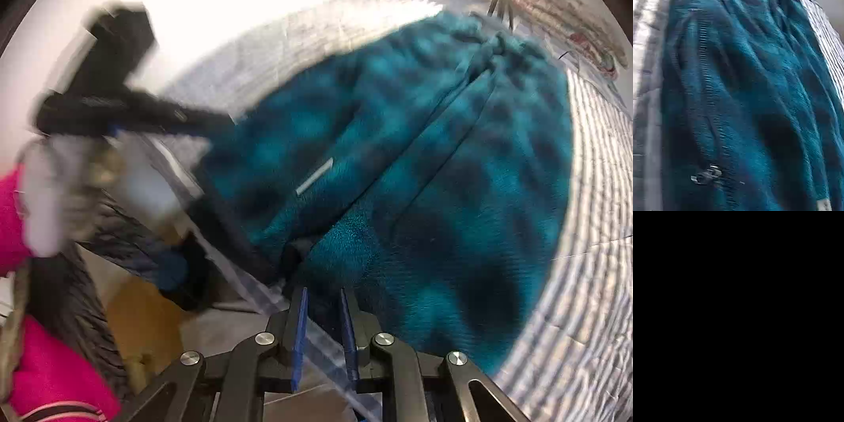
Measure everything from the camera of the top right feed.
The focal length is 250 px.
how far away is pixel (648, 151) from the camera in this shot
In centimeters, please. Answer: 15.8 cm from the camera.
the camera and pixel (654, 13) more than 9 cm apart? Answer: Yes
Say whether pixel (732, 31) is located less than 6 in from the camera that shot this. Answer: No
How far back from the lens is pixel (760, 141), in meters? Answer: I'd estimate 0.191 m.
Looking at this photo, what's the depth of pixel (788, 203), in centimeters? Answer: Somewhere near 18.3 cm.
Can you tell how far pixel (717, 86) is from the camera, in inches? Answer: About 7.2 in.
